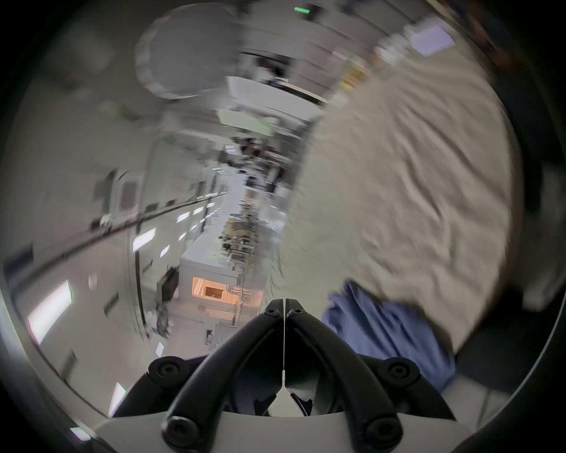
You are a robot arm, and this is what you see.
- distance camera the shirt near (389, 331)
In centimeters, please.
- About 23 cm
- I want to know how far the surface at (430, 249) is from the camera. In centimeters, please.
- About 21 cm
- Depth of the surface at (284, 142) from the viewer? In centimeters, please.
- About 362 cm
- Depth reading at the surface at (210, 322)? In centimeters, please.
- About 642 cm
- Let me know the depth of the surface at (286, 179). In centimeters, please.
- About 287 cm
- As seen in the photo, which lies farther from the camera: the surface at (214, 291) or the surface at (389, 180)?
- The surface at (214, 291)
- What depth would a depth sensor at the camera report for the surface at (183, 138)? In centimeters, please.
- About 583 cm
